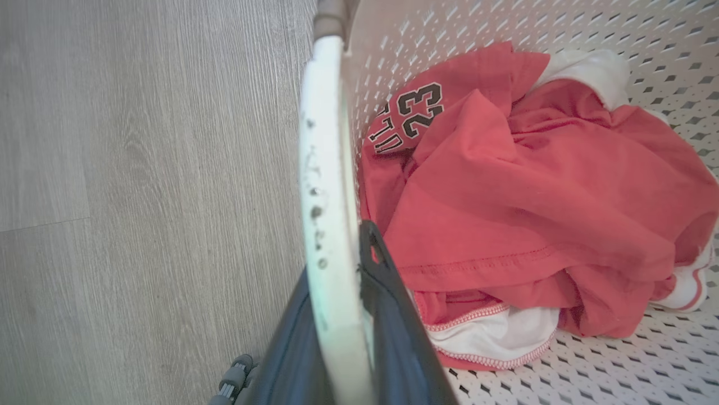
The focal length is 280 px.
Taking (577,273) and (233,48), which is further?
(233,48)

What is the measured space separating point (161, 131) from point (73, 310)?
263 mm

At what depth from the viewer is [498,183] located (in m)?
0.138

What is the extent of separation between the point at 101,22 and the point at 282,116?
0.278 metres

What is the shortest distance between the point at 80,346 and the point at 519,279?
51.8 centimetres

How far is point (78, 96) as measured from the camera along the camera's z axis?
34.5cm

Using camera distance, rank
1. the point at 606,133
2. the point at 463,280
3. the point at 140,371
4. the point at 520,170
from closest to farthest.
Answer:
1. the point at 520,170
2. the point at 463,280
3. the point at 606,133
4. the point at 140,371

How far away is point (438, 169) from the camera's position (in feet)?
0.479

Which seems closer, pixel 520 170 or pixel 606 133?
pixel 520 170

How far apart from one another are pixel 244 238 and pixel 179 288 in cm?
10.5

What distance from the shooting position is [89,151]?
344 millimetres

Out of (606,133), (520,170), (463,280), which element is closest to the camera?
(520,170)

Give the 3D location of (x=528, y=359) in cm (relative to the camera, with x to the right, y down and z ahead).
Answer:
(10.7, 10.5, 16.6)

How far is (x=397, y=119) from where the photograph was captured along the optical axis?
187mm

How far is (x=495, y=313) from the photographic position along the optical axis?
16.7 centimetres

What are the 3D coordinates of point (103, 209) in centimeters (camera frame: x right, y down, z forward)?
(-32.9, 2.3, 34.3)

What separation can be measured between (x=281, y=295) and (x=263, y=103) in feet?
0.836

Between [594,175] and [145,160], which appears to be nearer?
[594,175]

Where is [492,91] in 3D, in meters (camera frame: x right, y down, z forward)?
(0.088, -0.066, 0.176)

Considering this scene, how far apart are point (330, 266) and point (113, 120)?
0.437 metres

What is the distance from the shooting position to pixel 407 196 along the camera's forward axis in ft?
0.518

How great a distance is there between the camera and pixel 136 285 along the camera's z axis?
34.5cm

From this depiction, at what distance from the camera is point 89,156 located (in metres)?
0.343
